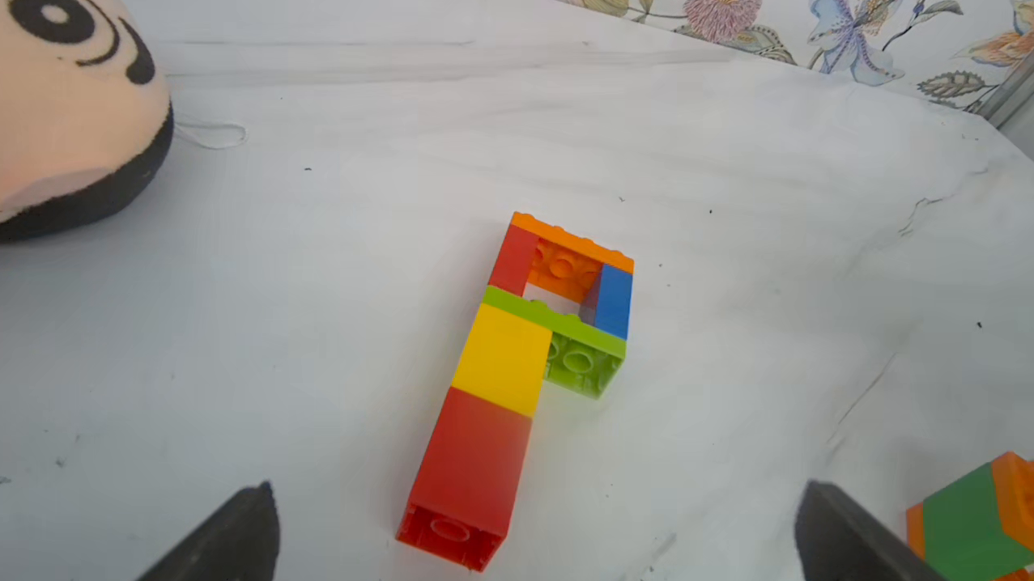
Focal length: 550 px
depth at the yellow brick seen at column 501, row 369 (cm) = 19.9
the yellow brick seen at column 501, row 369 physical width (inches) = 1.2
